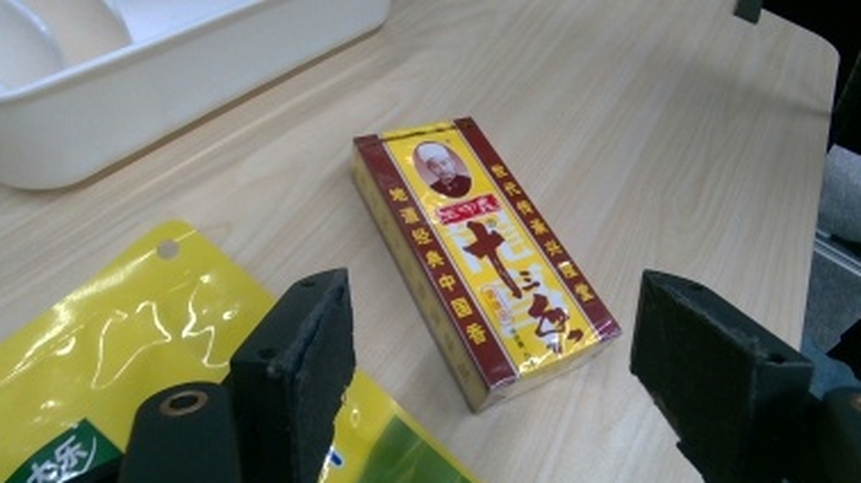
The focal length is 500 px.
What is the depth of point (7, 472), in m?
0.128
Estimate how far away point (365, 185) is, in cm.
21.0
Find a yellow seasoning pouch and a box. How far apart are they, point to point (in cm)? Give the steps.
Yellow seasoning pouch: pixel (144, 333), depth ≈ 15.5 cm
Box: pixel (520, 320), depth ≈ 17.4 cm
Gap across the image ≈ 12.1 cm
Depth gap = 17.4 − 15.5 = 1.9 cm
Distance = √(gap across the image² + depth gap²) = √(12.1² + 1.9²) = 12.2 cm
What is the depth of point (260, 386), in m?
0.067
